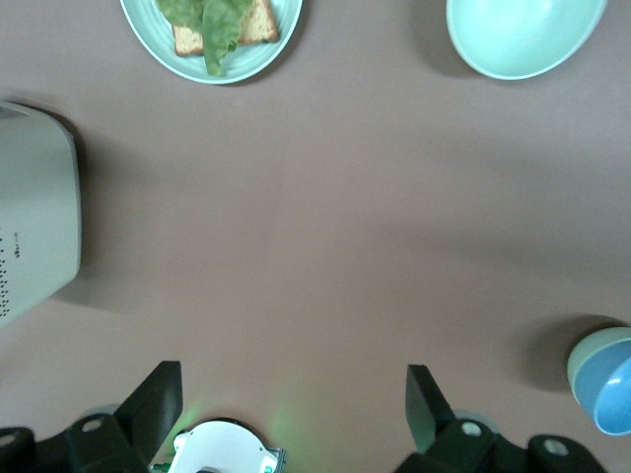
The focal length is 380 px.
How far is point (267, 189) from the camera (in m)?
0.490
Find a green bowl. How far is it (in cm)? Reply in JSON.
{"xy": [511, 39], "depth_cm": 38.5}
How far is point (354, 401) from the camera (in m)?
0.610
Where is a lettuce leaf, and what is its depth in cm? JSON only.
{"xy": [222, 19], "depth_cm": 38.3}
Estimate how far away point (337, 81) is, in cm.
43.0
